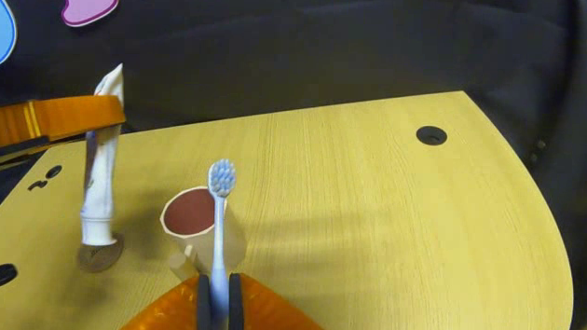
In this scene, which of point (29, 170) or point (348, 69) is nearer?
point (348, 69)

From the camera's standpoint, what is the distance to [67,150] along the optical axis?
67.7cm

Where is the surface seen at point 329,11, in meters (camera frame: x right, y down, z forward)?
(0.074, -0.278, 0.433)

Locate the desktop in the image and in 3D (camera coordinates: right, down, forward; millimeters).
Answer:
(363, 221), at (91, 79, 366)

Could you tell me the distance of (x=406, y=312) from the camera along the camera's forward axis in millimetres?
260

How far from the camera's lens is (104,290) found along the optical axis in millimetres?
320

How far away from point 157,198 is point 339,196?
29.6cm

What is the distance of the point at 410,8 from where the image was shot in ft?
1.412

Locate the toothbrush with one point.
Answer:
(219, 230)

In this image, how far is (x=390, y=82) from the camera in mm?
561

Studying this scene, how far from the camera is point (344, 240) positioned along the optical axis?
13.75 inches

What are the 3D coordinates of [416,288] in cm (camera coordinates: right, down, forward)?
(14.0, 14.8, 28.1)

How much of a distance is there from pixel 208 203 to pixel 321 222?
0.475ft

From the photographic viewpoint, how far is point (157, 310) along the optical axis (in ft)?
0.305

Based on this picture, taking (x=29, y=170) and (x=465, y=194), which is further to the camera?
(x=29, y=170)

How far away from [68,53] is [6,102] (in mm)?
277

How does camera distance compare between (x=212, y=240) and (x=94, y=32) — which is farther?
(x=94, y=32)

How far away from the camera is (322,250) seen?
343mm

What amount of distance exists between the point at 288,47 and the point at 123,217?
1.439 ft
